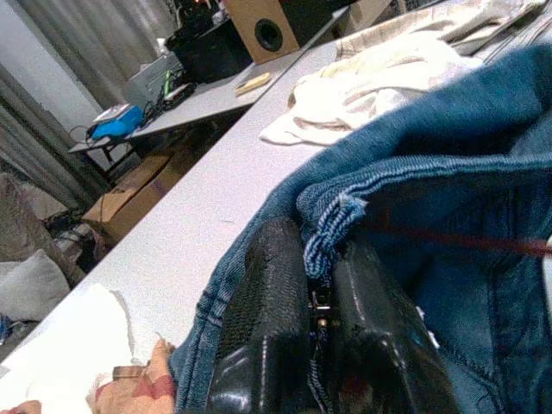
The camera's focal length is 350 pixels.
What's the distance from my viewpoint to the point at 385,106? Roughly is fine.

Approximately 48 cm

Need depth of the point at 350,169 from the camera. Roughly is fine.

Approximately 11 cm

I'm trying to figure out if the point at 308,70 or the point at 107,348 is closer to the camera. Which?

The point at 107,348

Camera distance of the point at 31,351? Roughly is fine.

Approximately 49 cm

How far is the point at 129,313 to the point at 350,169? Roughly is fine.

Approximately 47 cm

